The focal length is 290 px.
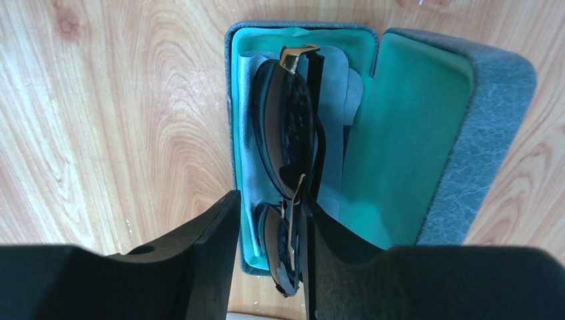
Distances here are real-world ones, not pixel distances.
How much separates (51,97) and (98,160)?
0.139 feet

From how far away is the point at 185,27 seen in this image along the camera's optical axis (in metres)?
0.136

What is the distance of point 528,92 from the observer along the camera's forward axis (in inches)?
2.57

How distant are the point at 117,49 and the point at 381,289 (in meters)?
0.157

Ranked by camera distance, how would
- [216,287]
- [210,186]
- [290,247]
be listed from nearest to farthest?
[216,287] < [290,247] < [210,186]

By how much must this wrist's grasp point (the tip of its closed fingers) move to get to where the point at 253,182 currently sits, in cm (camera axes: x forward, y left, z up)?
(1.1, 0.9, 0.6)

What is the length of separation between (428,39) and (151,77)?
12.8cm

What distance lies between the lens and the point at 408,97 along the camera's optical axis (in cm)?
9.7

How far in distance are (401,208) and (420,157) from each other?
22mm

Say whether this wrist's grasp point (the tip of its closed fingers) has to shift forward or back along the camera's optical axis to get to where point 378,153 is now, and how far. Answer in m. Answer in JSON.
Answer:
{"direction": "back", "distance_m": 0.027}

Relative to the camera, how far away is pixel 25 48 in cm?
14.3

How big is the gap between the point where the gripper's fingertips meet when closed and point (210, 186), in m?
0.051

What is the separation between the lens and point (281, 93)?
12.4 cm

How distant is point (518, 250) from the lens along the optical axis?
1.30 inches

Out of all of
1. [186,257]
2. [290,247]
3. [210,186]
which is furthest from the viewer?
[210,186]

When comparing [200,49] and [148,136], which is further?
[148,136]

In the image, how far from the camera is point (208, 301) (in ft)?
0.282

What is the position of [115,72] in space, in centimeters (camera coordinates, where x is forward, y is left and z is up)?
(14.8, 8.5, 4.5)

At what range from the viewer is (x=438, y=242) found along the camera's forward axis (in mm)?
88

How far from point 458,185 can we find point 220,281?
0.083 m

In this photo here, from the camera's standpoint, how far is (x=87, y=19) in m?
0.135

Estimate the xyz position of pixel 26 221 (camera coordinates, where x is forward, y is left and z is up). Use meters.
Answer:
(0.203, 0.181, -0.045)

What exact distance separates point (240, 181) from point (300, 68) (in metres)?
0.071

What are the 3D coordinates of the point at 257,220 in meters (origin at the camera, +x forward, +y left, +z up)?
(0.173, 0.013, -0.037)

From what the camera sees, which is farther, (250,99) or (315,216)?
(250,99)

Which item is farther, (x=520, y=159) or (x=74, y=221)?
(x=74, y=221)

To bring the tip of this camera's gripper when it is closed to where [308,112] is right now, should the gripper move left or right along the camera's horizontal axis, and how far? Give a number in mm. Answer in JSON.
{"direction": "right", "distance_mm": 18}
